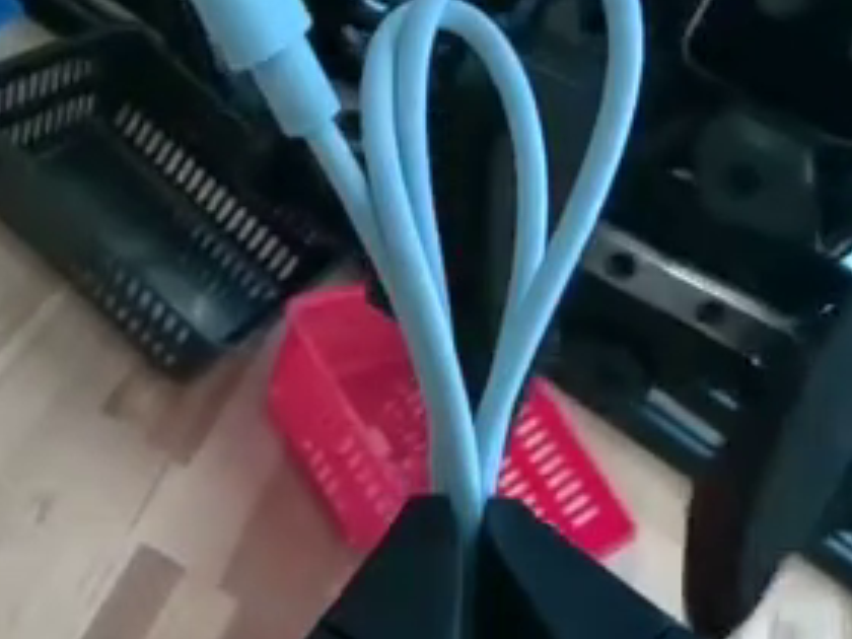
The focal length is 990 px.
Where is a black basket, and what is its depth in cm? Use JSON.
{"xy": [111, 147], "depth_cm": 47.6}
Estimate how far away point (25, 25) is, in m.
0.506
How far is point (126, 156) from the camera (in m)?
0.478
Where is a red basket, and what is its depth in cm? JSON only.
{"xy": [348, 412], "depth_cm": 39.4}
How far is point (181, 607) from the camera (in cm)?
37.1
